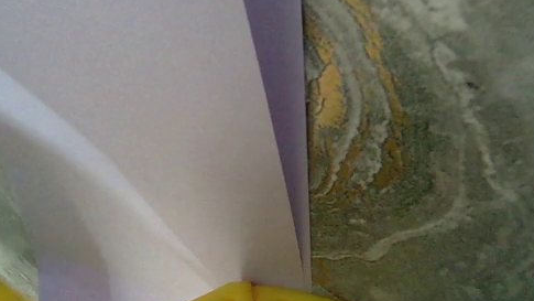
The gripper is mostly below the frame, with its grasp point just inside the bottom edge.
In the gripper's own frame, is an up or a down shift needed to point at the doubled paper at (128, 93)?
up

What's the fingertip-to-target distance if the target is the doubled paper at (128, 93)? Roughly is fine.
5 cm

